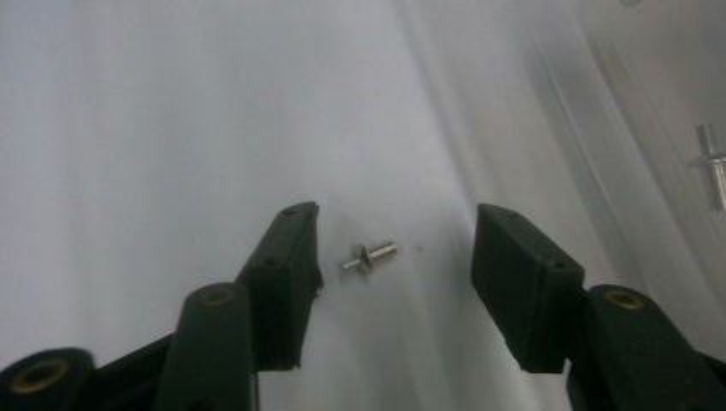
Input: Please report how much more distance separates the camera from pixel (613,220) than from pixel (642,331). Reply in plain English.
Output: About 5.9 cm.
Input: Tell me how far into the scene the small metal pin at pixel (368,256) sits, measured from the camera. Reply in plain English.
Output: Approximately 11.3 cm.
Input: distance camera pixel (160,95)
Reply in plain English.
Output: Looks like 12.8 cm.
Input: Measure the straight-line distance from pixel (161,348) to the small metal pin at pixel (368,256). Reply in plain English.
Output: roughly 6.3 cm
Input: Pixel (141,226) farther than pixel (161,348) by? Reply in plain English.
Output: 5.7 cm, approximately.
Input: Pixel (687,262) — depth? Reply in plain English.
Output: Somewhere near 11.3 cm.
Input: Compute the depth of pixel (247,274) in camera coordinates. Reply in plain English.
Output: The camera is 6.7 cm from pixel (247,274).
